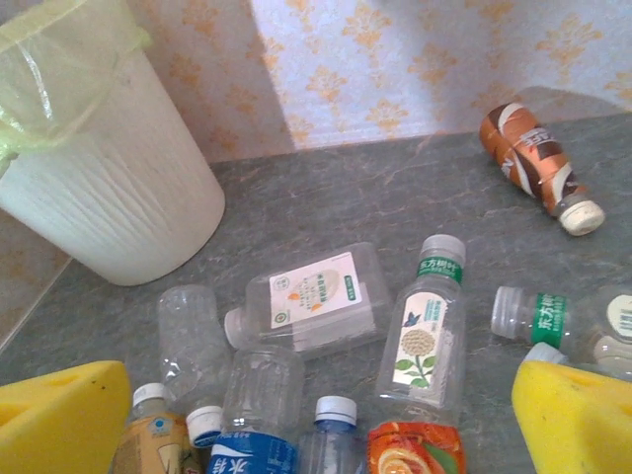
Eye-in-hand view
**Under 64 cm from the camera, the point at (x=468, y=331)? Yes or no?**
yes

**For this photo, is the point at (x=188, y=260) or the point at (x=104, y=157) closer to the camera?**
point at (x=104, y=157)

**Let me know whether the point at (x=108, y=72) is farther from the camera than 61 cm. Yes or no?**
no

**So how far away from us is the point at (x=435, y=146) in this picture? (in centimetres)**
52.2

